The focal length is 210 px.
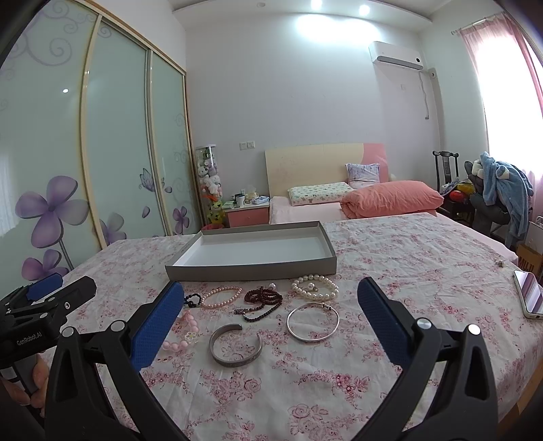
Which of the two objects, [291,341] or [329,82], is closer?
[291,341]

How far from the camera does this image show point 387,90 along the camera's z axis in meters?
2.072

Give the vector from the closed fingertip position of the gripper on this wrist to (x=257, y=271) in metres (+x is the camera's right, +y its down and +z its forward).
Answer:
(-0.025, 0.053, 0.227)

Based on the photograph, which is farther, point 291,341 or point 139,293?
point 139,293

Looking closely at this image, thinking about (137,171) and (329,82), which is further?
(329,82)

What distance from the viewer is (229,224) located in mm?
2321

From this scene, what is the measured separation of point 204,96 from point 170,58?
697 mm

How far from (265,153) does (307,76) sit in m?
1.133

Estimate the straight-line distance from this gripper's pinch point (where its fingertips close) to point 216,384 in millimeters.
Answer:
154

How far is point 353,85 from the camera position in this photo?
209.3 cm

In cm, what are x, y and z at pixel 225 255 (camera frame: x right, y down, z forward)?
(-10.5, 8.3, 47.6)

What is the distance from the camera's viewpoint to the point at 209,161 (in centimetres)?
221.2

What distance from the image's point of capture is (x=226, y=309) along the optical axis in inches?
11.66

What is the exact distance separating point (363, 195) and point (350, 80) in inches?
71.36

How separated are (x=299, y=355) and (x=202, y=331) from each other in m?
0.135

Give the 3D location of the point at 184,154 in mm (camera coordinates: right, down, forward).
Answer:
(-995, -763, 2191)

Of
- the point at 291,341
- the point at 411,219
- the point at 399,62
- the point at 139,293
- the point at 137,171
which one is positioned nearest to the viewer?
the point at 291,341

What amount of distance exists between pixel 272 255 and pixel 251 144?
2143 millimetres

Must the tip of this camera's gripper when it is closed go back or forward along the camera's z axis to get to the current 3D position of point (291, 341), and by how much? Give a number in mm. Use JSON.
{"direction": "forward", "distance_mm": 94}

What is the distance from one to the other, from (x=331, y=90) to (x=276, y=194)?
1481 mm

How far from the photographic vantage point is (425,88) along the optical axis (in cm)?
198.8

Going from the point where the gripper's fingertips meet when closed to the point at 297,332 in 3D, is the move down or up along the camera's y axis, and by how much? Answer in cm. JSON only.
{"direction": "down", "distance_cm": 10.5}

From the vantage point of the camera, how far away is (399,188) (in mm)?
1255

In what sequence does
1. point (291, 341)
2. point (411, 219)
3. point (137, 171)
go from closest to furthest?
point (291, 341)
point (411, 219)
point (137, 171)

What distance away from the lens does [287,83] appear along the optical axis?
6.980ft

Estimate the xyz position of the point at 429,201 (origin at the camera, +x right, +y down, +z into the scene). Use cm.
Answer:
(108.9, -12.9, 114.1)

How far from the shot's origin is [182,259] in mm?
448
